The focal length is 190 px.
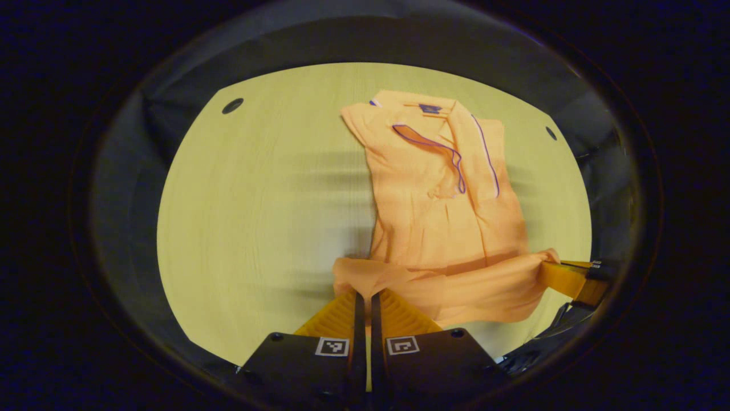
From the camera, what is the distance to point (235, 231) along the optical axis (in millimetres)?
208

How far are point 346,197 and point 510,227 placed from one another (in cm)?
24.3

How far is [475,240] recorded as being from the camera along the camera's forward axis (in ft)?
0.672

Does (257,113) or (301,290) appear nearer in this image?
(301,290)

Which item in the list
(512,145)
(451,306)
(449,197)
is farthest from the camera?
(512,145)

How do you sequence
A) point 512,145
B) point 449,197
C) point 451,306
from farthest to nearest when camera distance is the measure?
point 512,145
point 449,197
point 451,306

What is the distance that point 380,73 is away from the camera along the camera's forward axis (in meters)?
0.332

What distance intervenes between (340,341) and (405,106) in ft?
1.236

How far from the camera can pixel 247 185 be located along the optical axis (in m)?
0.232

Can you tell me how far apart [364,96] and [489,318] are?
0.481 m

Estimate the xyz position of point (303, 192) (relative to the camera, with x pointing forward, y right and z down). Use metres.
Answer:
(0.228, -0.080, -0.024)

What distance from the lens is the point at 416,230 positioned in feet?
0.672

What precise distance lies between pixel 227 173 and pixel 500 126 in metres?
0.515

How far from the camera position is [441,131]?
27.4 cm

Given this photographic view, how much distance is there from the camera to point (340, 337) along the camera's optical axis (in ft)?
0.237

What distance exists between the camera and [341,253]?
0.202 metres

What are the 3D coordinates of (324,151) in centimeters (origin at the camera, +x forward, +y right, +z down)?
(24.8, -5.9, -9.5)

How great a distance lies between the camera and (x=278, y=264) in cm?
19.5

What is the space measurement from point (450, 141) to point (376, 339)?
31.7 cm

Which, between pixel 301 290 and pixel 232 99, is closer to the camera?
pixel 301 290

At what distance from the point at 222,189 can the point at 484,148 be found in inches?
17.25

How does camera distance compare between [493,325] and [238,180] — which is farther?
[238,180]

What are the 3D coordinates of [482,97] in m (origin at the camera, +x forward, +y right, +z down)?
(0.317, 0.309, -0.331)
